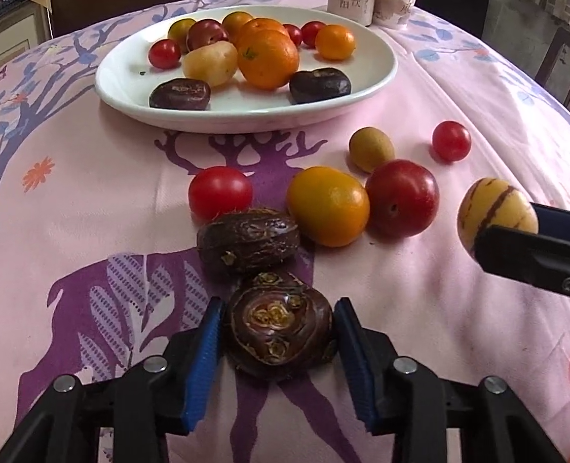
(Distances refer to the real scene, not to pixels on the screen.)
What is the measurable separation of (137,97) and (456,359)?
27.4cm

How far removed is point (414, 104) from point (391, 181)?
0.468 ft

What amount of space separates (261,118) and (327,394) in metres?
0.14

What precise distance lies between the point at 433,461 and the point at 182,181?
17.1 cm

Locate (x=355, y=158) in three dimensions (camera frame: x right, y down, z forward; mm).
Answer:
(41, -42, 175)

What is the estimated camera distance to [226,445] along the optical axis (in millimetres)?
97

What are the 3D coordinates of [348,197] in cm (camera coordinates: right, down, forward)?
(2.8, -1.5, 13.4)

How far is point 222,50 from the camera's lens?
195 millimetres

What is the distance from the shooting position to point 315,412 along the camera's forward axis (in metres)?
0.11

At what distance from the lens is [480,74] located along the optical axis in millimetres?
283

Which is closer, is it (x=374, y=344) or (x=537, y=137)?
(x=374, y=344)

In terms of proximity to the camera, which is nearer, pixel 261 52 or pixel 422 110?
pixel 261 52

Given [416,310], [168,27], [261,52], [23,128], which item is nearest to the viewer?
[416,310]

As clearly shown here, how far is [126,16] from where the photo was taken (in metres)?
0.38

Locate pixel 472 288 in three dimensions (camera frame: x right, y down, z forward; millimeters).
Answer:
(97, 30, 139)

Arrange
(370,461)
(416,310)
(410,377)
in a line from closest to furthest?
(410,377) → (370,461) → (416,310)

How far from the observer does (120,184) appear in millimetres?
168

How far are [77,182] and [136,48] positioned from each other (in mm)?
167

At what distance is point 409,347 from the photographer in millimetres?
122

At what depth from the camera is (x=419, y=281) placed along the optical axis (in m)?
0.14

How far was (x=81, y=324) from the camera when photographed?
121mm

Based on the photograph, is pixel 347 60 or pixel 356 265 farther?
pixel 347 60

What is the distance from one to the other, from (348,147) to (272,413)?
15.8 cm
